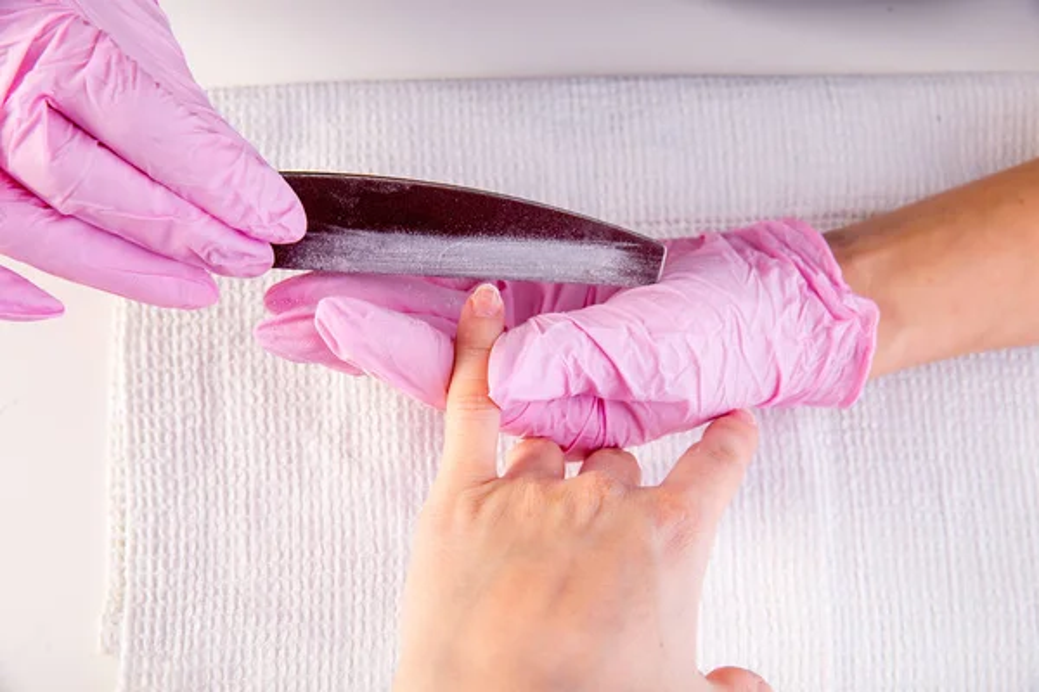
the nail file aperture needed (cm): 2.4
distance from the nail file at (x=458, y=236) to the glove cuff at (x=806, y=312) (cm): 11.2
